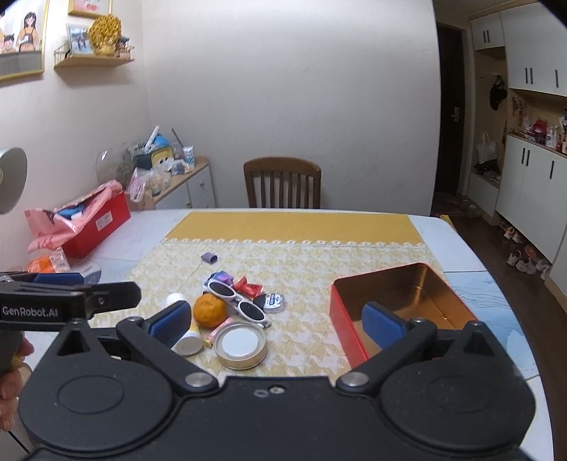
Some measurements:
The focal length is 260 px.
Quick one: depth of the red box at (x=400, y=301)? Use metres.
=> 0.416 metres
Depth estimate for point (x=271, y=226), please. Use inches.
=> 27.4 inches
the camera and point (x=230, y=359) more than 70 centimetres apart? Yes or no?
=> no
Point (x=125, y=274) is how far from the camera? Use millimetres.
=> 552 millimetres
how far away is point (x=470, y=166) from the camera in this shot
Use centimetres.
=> 238.3 centimetres
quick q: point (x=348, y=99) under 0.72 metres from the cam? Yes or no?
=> no
